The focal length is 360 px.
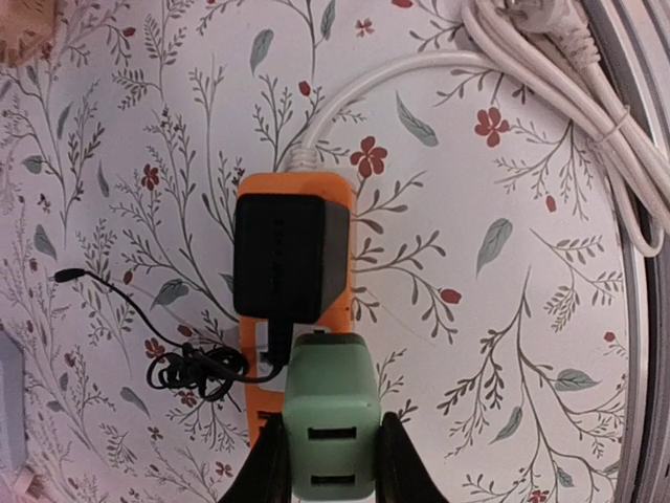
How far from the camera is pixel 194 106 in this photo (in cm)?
17.6

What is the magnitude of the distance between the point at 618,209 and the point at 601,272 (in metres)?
0.036

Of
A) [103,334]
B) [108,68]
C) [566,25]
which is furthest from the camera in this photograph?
[103,334]

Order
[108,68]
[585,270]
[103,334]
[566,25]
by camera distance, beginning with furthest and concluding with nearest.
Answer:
[103,334]
[108,68]
[585,270]
[566,25]

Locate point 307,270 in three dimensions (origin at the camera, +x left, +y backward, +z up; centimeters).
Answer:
(0.7, -10.3, -0.7)

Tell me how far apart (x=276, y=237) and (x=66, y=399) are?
0.267m

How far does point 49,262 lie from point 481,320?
0.933 feet

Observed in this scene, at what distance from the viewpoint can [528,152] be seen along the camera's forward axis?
15.5 centimetres

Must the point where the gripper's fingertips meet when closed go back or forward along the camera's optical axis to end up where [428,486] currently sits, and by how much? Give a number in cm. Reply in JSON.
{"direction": "back", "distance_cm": 3.4}

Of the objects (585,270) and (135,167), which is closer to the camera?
(585,270)

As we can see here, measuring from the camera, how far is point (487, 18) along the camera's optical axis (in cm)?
13.6

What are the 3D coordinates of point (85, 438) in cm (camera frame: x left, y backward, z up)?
(20.8, -22.1, -16.2)

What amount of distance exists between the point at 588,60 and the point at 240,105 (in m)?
0.176

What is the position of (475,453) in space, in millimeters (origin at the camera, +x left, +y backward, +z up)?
(-85, -176, -123)

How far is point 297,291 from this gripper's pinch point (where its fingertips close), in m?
0.042

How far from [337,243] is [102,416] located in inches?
9.51

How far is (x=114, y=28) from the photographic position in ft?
0.584

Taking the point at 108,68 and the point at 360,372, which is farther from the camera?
the point at 108,68

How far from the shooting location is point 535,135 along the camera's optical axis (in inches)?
6.04

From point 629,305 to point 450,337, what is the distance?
112mm

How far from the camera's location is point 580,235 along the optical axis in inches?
6.11

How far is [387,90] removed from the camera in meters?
0.162

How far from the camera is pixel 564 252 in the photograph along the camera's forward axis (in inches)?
6.20

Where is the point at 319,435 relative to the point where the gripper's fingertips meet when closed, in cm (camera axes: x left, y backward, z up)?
(0.4, 0.8, 0.3)

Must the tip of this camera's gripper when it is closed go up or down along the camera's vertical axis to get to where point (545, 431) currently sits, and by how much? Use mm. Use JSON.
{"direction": "down", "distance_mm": 59}

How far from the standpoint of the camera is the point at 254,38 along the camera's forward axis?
167mm
